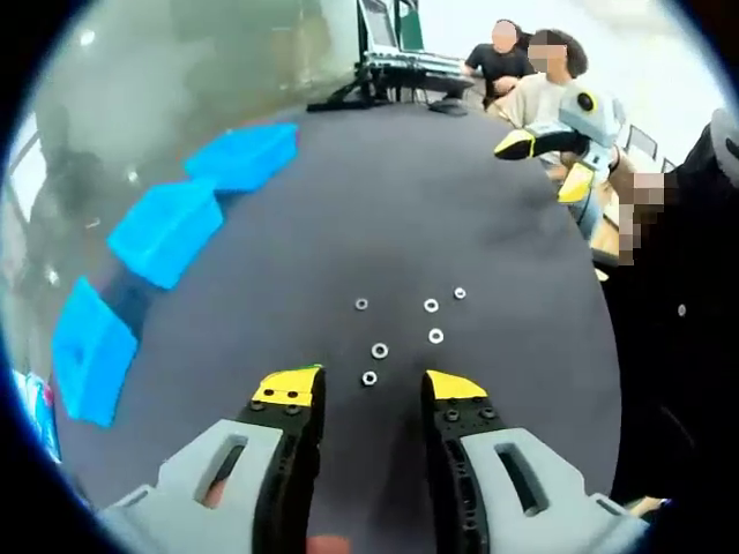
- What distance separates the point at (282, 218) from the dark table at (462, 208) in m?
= 0.188
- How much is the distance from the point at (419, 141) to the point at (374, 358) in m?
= 0.351
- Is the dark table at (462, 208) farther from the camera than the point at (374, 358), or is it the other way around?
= dark table at (462, 208)
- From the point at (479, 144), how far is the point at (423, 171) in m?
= 0.168
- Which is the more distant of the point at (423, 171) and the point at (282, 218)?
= point at (423, 171)
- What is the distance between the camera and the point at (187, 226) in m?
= 0.191
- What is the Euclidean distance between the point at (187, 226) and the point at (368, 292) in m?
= 0.195
